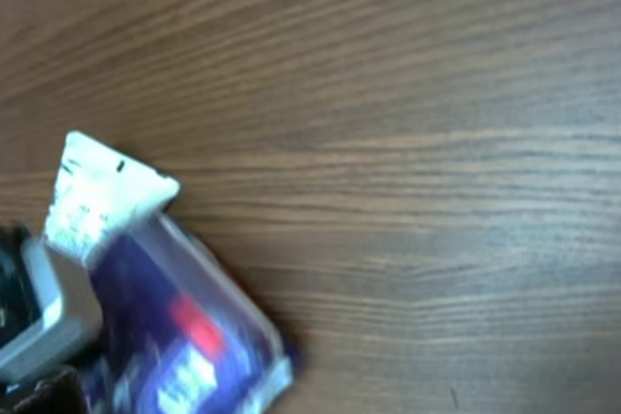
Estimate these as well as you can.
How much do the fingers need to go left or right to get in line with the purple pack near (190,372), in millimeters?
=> 86 millimeters to the left
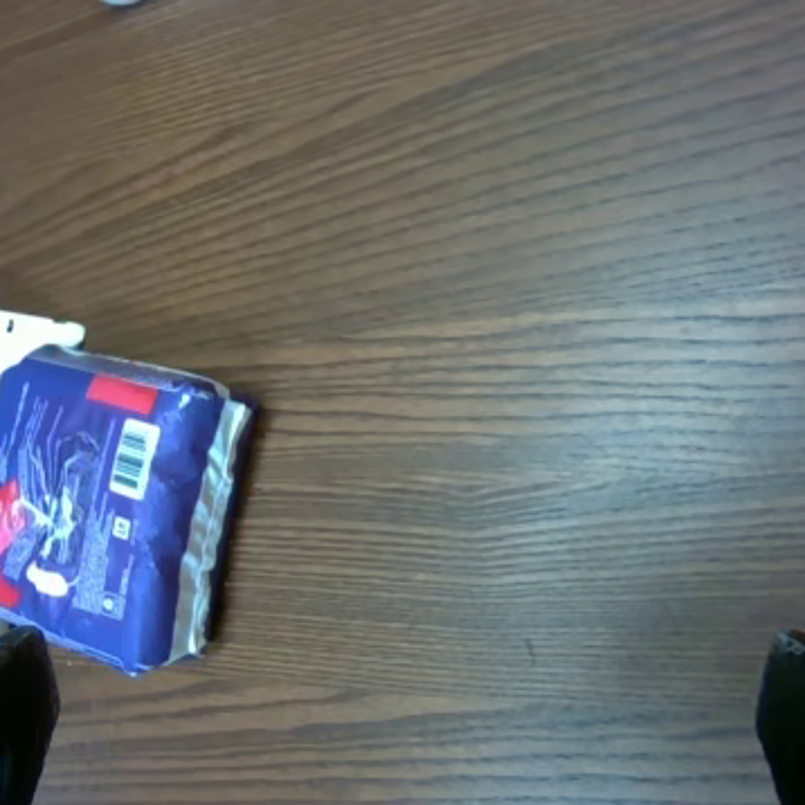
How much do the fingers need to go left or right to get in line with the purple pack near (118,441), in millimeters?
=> 127 millimeters to the left
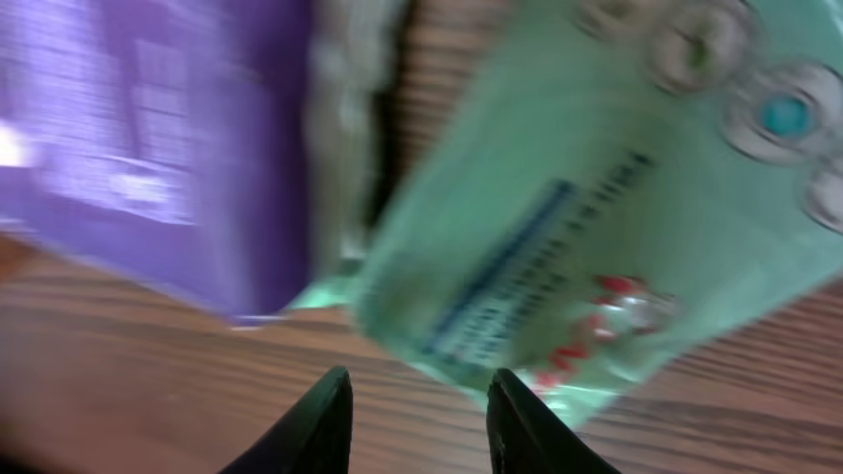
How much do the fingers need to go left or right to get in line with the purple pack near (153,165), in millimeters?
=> 41 millimeters to the left
